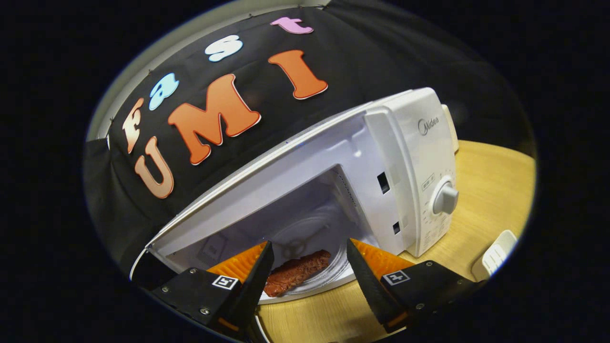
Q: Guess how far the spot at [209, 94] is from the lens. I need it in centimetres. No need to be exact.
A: About 45 centimetres.
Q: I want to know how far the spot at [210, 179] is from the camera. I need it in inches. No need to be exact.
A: About 22 inches.
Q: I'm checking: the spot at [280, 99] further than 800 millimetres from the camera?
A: No.
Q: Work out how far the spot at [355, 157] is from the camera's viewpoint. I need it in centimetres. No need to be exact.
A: About 11 centimetres.
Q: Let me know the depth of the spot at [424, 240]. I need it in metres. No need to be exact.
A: About 0.14 metres.
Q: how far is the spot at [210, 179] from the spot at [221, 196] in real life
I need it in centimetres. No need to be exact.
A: About 57 centimetres.
